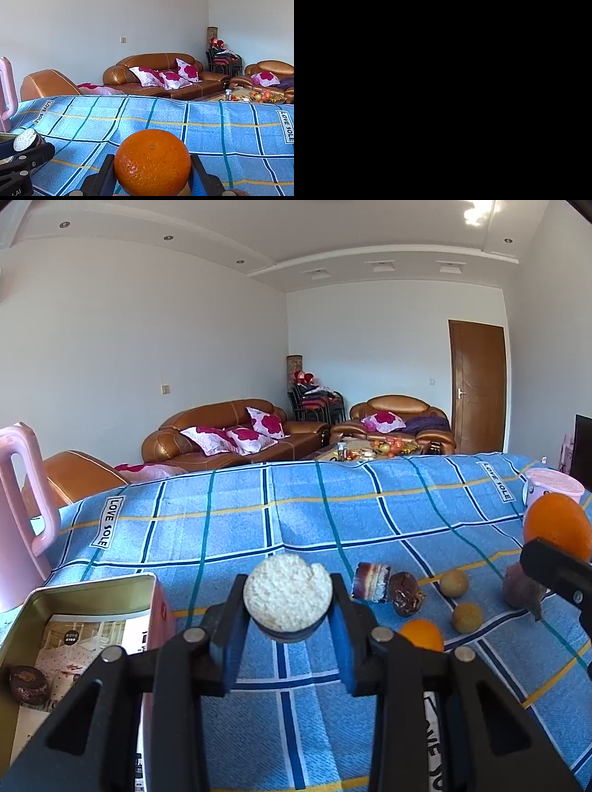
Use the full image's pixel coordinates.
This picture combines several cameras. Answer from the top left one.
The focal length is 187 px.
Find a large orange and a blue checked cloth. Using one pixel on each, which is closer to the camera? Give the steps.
Large orange: at (152, 165), depth ≈ 9.7 cm
Blue checked cloth: at (240, 138), depth ≈ 33.4 cm
Comparison: 9.7 < 33.4
Closer: large orange
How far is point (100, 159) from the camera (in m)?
0.301
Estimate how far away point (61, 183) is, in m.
0.243
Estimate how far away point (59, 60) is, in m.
2.168
